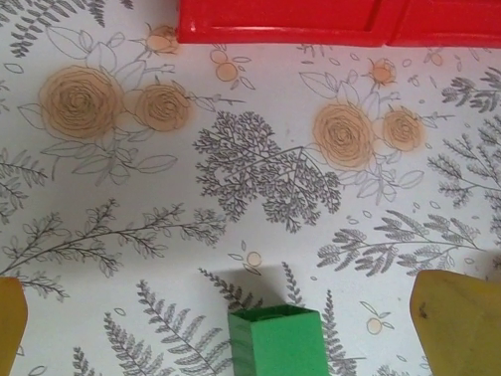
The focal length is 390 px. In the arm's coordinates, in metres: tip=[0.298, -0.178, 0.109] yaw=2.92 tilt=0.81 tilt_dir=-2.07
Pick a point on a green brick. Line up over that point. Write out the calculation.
Green brick: at (278, 350)
Spot straight below the gripper: (161, 287)
Error right in the image ≈ 0.043 m
Error up in the image ≈ -0.024 m
Image right, in the arm's axes = (cos(yaw), sin(yaw)) = (cos(2.92), sin(2.92)) = (-0.976, 0.220)
Image up, in the arm's axes = (-sin(yaw), cos(yaw)) = (-0.220, -0.976)
Move = error right × image right + error up × image up = 0.043 × (-0.976, 0.220) + (-0.024) × (-0.220, -0.976) = (-0.037, 0.033) m
New position = tip + move = (0.298, -0.178) + (-0.037, 0.033) = (0.261, -0.145) m
Length of the move = √((-0.037)² + 0.033²) = 0.050 m
Already lined up (within 0.02 m)? 0.050 ≥ 0.02, so no
